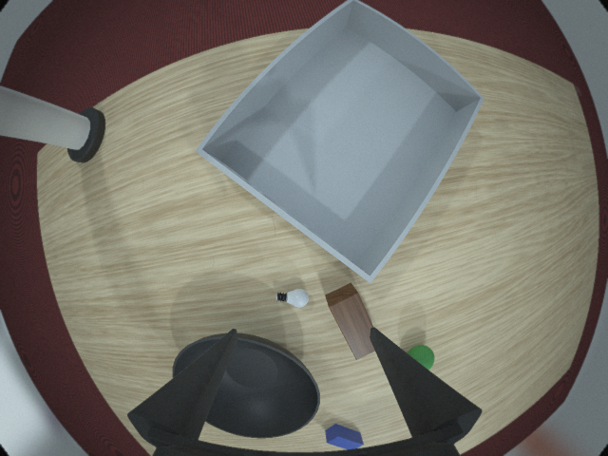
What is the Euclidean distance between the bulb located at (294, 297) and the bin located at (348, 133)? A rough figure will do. Roughly 196 mm.
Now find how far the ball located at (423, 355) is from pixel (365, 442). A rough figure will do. Roughly 249 mm.
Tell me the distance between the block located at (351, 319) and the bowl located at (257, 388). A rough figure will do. Roughly 180 mm.
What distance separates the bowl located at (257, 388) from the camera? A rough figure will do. Roughly 272 mm.
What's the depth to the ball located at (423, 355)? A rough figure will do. Roughly 243 mm.
